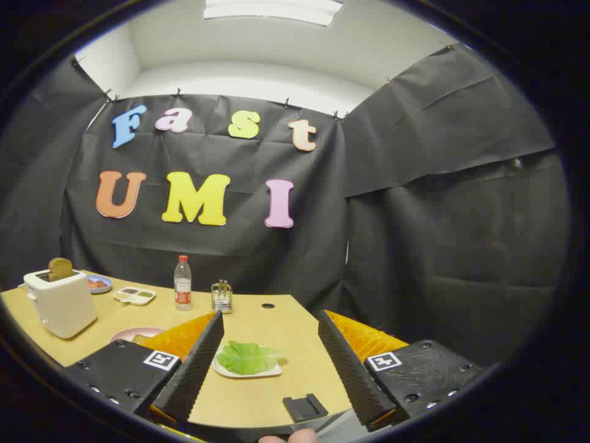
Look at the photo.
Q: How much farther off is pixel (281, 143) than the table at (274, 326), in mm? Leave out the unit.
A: 618
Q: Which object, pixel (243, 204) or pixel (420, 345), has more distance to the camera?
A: pixel (243, 204)
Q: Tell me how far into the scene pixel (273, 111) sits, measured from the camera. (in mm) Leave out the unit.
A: 1167
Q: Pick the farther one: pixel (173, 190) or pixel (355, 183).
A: pixel (355, 183)
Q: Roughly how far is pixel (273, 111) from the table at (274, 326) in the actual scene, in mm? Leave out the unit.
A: 1411
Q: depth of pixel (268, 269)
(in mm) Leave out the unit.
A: 1078
